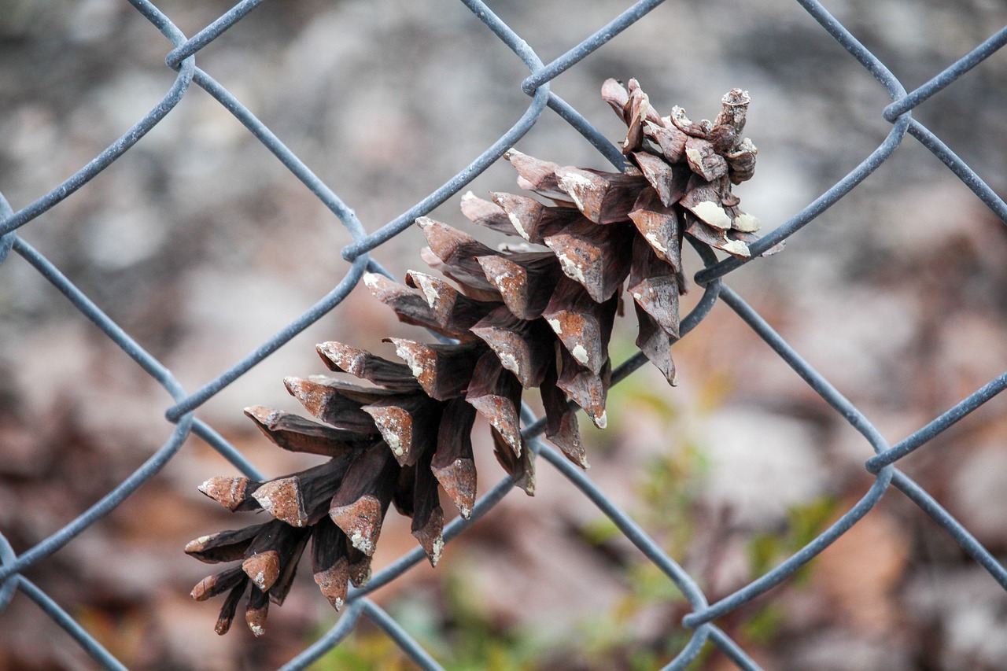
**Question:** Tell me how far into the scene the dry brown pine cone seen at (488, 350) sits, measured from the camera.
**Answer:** ~26 centimeters

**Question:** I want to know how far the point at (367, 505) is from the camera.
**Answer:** ~26 centimeters

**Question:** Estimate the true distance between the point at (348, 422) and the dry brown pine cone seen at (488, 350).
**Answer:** ~3 centimeters

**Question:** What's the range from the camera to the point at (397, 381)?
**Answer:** ~27 centimeters

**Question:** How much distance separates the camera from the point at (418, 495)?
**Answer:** ~27 centimeters

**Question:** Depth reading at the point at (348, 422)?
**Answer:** ~26 centimeters

